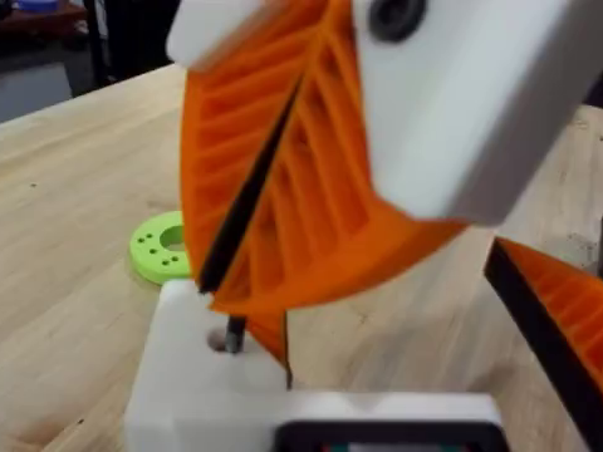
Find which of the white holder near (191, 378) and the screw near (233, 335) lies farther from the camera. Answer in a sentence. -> It would be the screw.
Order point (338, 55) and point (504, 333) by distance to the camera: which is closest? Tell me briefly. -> Should be point (338, 55).
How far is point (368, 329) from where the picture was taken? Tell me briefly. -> About 374 mm from the camera.
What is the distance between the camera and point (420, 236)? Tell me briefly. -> Estimated at 92 mm.
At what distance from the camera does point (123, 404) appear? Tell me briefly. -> Estimated at 298 mm.
